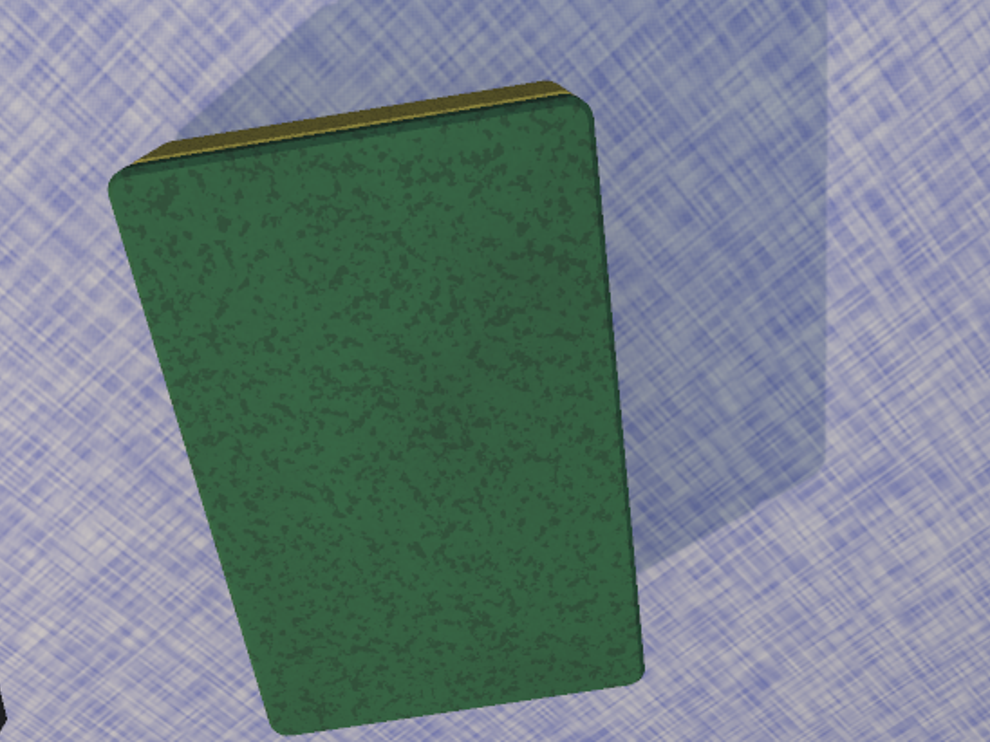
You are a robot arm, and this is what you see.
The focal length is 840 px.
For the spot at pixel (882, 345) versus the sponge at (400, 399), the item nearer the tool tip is the sponge at (400, 399).
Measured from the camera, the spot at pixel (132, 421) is 6 inches away.
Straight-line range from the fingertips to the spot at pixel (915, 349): 4 inches.
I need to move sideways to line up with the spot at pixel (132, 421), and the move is 3 inches left.
